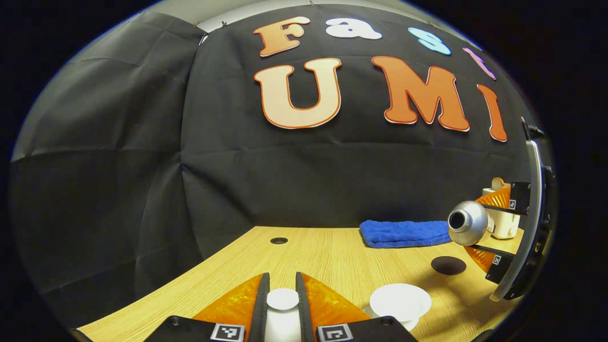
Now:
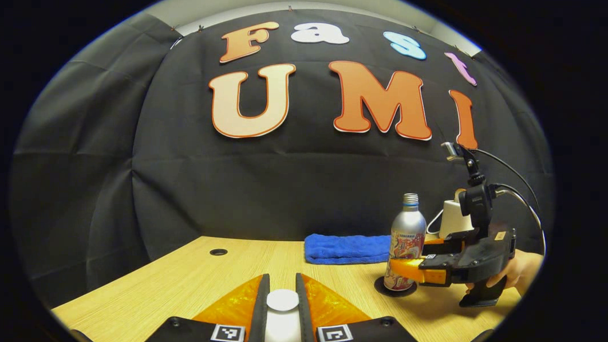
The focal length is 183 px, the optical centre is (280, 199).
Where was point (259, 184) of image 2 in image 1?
[315, 174]
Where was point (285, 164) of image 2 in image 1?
[340, 154]
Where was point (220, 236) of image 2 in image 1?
[276, 226]
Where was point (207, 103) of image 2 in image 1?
[255, 96]
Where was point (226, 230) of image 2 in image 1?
[283, 218]
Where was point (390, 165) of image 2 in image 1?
[436, 155]
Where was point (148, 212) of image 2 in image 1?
[202, 204]
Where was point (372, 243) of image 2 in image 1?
[422, 228]
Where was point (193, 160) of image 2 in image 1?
[248, 152]
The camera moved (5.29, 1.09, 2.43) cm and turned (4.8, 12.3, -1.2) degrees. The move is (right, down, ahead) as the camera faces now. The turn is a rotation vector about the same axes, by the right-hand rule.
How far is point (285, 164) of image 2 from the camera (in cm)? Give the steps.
In image 1: (340, 154)
Lens distortion: too large to triangulate
Depth ≈ 52.3 cm
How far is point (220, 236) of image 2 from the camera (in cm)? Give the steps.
In image 1: (276, 226)
Lens distortion: too large to triangulate
Depth ≈ 58.6 cm
